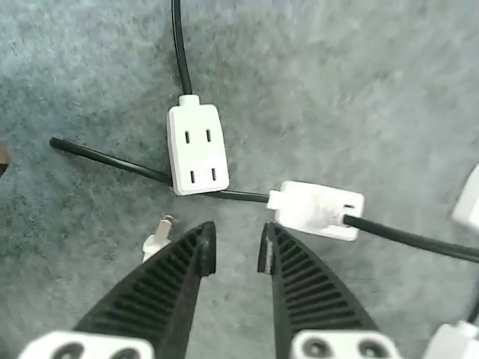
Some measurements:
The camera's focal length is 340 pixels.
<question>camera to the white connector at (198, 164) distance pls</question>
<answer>I'd estimate 7 inches.</answer>
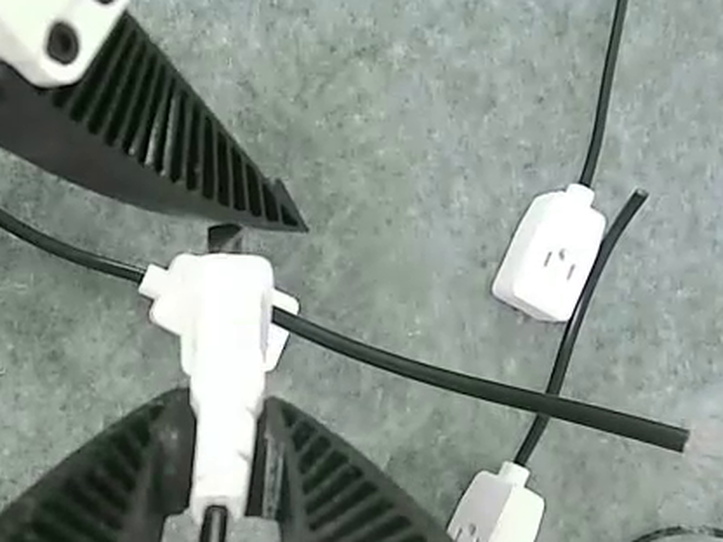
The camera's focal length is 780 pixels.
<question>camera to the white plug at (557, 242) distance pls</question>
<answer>I'd estimate 13 inches.</answer>
